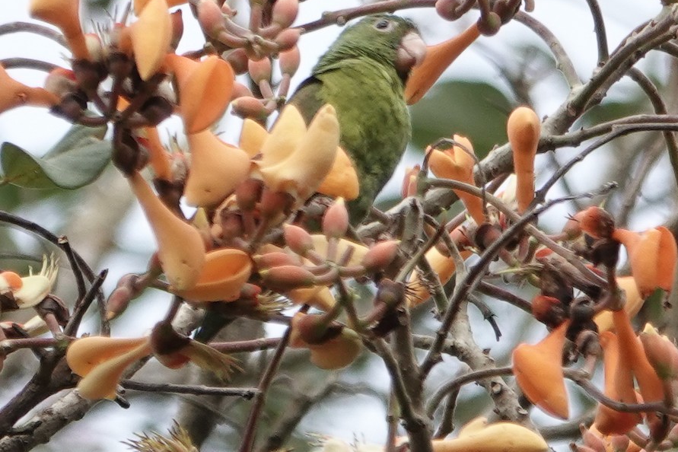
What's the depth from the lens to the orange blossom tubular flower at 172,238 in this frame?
62.1 centimetres
